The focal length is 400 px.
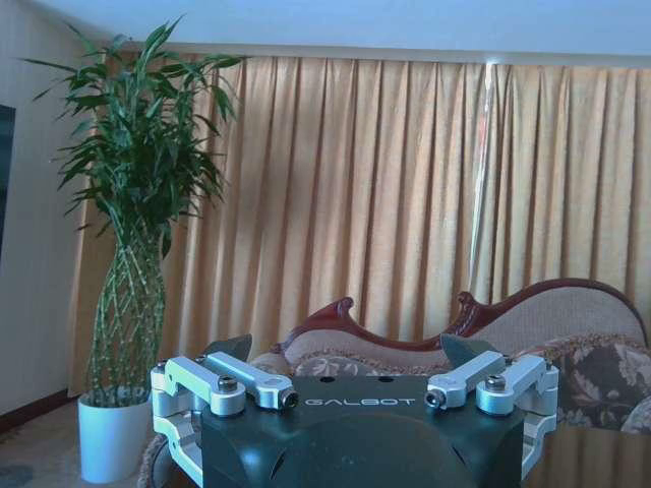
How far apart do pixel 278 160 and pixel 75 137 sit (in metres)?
1.183

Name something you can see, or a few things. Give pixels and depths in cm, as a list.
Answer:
- tall plant [137,203]: 182.9 cm

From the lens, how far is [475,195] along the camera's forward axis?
2.400 m

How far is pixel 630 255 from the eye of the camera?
232.5 cm

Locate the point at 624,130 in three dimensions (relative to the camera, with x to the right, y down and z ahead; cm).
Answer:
(176.7, -70.5, 236.2)

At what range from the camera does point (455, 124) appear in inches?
95.72

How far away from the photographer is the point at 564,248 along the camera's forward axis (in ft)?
7.802

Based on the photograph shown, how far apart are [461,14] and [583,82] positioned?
1.080 m

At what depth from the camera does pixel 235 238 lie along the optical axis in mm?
2547

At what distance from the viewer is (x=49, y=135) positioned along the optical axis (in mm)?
2296

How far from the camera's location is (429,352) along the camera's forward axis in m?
1.851

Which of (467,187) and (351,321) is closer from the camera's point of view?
(351,321)

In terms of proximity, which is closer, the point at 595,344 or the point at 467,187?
the point at 595,344

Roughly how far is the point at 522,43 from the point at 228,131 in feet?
5.754

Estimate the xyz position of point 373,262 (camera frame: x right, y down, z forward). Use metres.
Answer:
(0.286, 0.084, 2.452)

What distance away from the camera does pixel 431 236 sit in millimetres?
2422

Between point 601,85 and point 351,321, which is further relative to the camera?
point 601,85

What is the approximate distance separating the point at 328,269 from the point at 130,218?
1143 mm
